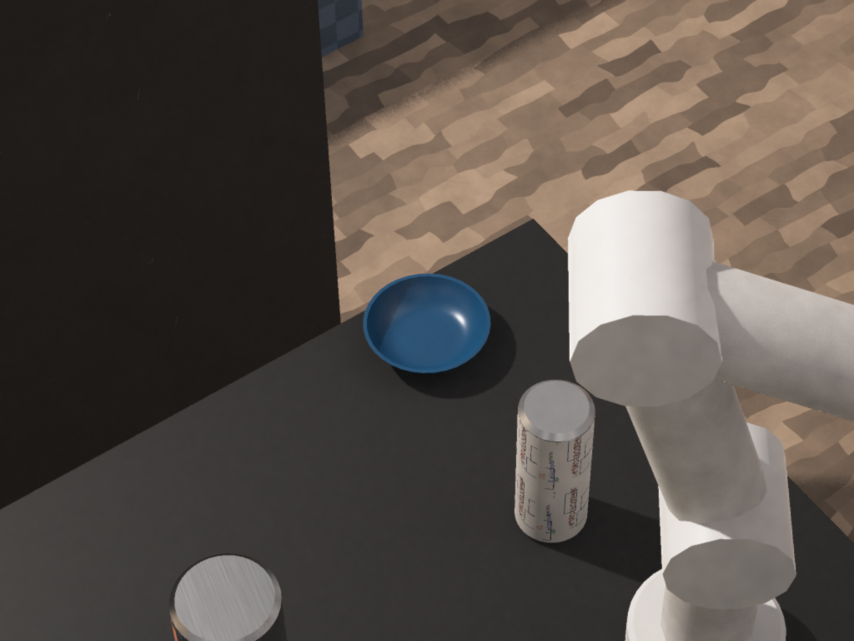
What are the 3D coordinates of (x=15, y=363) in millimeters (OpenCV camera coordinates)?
(-391, 41, 2044)

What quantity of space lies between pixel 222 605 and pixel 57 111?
0.608m

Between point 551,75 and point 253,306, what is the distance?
880 millimetres

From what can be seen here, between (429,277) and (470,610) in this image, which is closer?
(470,610)

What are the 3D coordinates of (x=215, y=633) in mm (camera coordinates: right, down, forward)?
(-137, 203, 1395)

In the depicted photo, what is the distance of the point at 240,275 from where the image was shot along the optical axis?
7.099 ft

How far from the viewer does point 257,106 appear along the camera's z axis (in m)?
2.009

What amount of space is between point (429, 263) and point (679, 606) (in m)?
1.351

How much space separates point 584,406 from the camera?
1476 millimetres

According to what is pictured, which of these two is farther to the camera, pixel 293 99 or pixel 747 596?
pixel 293 99

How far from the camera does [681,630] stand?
144.2cm

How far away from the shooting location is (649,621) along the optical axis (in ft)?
4.864

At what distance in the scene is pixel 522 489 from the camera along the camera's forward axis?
1.528m

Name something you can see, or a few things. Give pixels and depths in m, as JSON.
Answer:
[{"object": "can", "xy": [554, 460], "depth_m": 1.480}]

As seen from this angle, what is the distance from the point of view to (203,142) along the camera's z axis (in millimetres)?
1997

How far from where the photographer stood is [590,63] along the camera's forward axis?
116.77 inches

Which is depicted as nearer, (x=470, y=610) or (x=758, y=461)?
(x=758, y=461)

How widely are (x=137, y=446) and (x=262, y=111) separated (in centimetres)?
49.3
